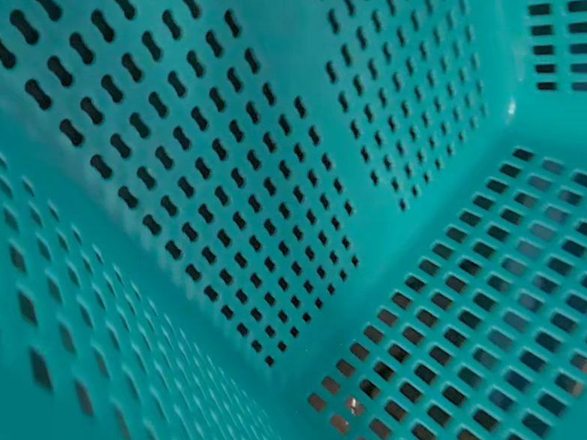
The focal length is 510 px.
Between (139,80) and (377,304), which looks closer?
(139,80)

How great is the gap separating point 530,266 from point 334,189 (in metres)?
0.095

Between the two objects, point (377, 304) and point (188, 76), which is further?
point (377, 304)

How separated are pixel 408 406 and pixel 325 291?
5.6 cm

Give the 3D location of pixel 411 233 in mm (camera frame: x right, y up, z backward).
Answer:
(54, -5, -275)

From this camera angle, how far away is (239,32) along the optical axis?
16.8 cm

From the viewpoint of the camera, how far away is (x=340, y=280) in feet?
0.826

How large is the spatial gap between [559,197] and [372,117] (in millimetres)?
103

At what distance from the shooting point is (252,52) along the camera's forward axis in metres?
0.175

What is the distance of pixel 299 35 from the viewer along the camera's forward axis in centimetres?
18.5

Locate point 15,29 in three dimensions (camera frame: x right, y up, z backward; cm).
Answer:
(-7.2, 4.7, -11.8)

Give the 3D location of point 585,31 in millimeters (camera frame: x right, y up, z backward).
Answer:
(115, 74, -247)

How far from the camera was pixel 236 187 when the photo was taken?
190 mm

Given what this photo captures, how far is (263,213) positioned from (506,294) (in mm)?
119

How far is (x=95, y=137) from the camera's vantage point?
144 millimetres

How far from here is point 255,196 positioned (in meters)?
0.198

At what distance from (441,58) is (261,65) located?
97mm

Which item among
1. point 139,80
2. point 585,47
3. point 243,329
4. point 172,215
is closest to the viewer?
point 139,80

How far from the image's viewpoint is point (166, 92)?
15.6 centimetres

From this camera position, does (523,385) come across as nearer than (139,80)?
No

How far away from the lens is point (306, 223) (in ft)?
0.729

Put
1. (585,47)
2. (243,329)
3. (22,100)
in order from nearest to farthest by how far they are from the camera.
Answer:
(22,100) < (243,329) < (585,47)

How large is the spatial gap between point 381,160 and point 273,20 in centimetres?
8.7
